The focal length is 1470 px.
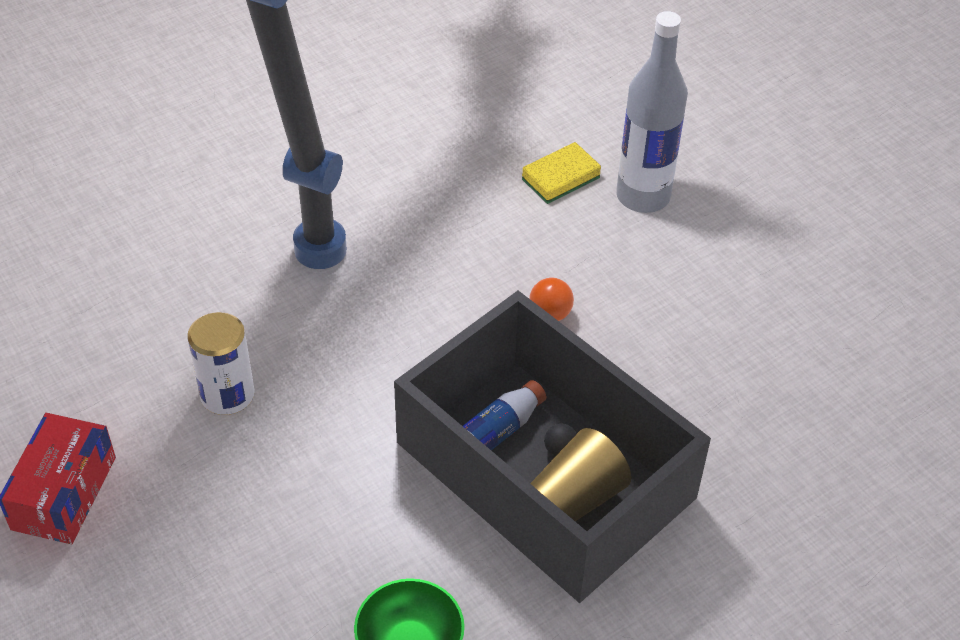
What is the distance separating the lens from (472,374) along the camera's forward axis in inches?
69.80

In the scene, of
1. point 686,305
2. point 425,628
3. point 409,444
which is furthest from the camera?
point 686,305

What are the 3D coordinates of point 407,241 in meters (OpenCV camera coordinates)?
(-0.097, -0.105, 1.973)

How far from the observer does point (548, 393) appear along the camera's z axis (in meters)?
1.808

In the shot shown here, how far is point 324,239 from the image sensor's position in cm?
191.3

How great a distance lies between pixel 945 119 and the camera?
214.9 cm

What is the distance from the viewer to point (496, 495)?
1.631m

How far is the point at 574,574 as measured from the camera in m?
1.593

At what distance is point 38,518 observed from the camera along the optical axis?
163.3cm

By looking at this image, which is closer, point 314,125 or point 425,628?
point 425,628

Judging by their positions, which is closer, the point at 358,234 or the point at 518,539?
the point at 518,539

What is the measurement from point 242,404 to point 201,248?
282 mm

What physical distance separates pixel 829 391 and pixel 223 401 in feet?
2.432

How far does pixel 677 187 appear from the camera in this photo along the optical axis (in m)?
2.048

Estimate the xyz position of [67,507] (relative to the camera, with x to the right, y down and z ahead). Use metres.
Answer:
(-0.456, 0.207, 1.625)

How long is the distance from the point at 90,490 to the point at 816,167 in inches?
42.65

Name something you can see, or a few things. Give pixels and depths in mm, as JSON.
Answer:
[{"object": "ball", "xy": [553, 297], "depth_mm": 1844}, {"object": "box", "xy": [57, 478], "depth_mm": 1641}]

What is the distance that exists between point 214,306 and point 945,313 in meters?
0.945
